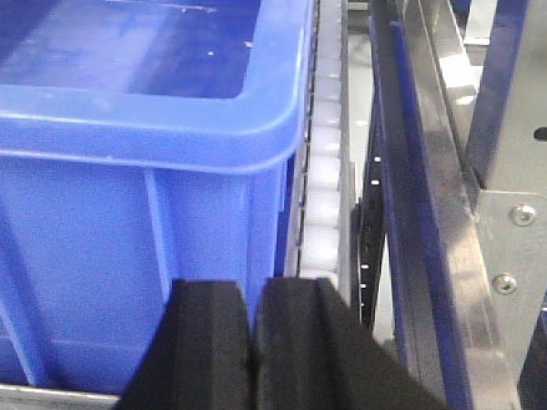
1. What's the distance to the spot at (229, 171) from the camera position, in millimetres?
177 mm.
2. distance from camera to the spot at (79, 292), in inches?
Depth: 9.4 in.
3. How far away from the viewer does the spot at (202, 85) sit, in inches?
Somewhere near 20.0 in.
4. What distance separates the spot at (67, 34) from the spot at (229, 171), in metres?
Straight line: 0.455 m.
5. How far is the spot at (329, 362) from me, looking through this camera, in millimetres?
Close to 91 mm.
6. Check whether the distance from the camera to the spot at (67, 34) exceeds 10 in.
yes
